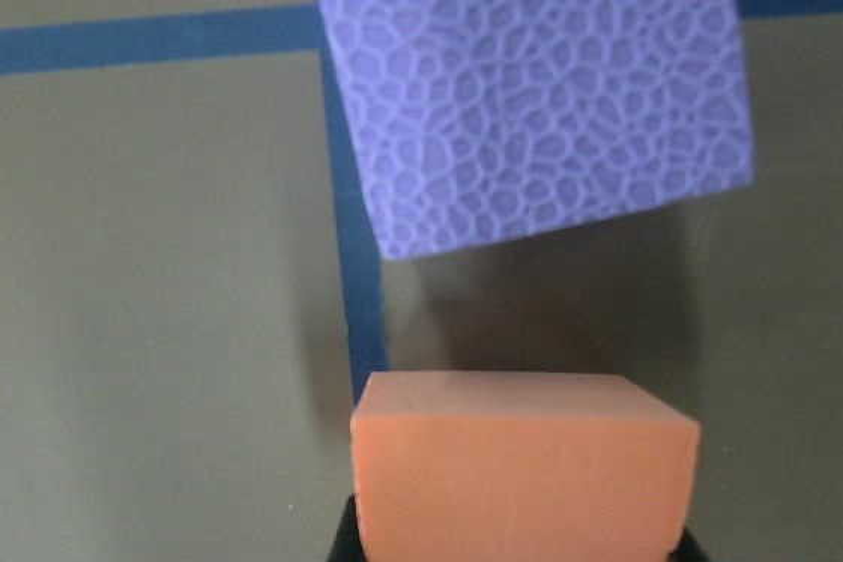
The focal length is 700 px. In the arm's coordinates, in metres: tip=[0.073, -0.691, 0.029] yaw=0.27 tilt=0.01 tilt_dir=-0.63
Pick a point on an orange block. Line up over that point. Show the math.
Orange block: at (520, 466)
Spot straight below the gripper: (507, 528)
Offset right in the picture ~ 0.001 m
Offset up in the picture ~ 0.027 m
Picture right, in the arm's axes = (cos(yaw), sin(yaw)) = (cos(0.27), sin(0.27)) = (0.964, 0.267)
Picture up, in the arm's axes = (-sin(yaw), cos(yaw)) = (-0.267, 0.964)
Move = offset right * picture right + offset up * picture up = 0.001 * (0.964, 0.267) + 0.027 * (-0.267, 0.964) = (-0.006, 0.026) m
Target = tip + move = (0.073, -0.691) + (-0.006, 0.026) = (0.067, -0.665) m
Length of the move = sqrt((-0.006)**2 + 0.026**2) = 0.027 m
Lined up before moving (within 0.02 m)? 0.027 >= 0.02, so no
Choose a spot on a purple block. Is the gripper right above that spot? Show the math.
Purple block: at (535, 120)
Spot straight below the gripper: (507, 528)
Offset right in the picture ~ 0.003 m
Offset up in the picture ~ 0.084 m
Picture right, in the arm's axes = (cos(yaw), sin(yaw)) = (cos(0.27), sin(0.27)) = (0.964, 0.267)
Picture up, in the arm's axes = (-sin(yaw), cos(yaw)) = (-0.267, 0.964)
Move = offset right * picture right + offset up * picture up = 0.003 * (0.964, 0.267) + 0.084 * (-0.267, 0.964) = (-0.020, 0.082) m
Target = tip + move = (0.073, -0.691) + (-0.020, 0.082) = (0.053, -0.609) m
Length of the move = sqrt((-0.020)**2 + 0.082**2) = 0.084 m
Lined up (within 0.02 m)? 0.084 >= 0.02, so no
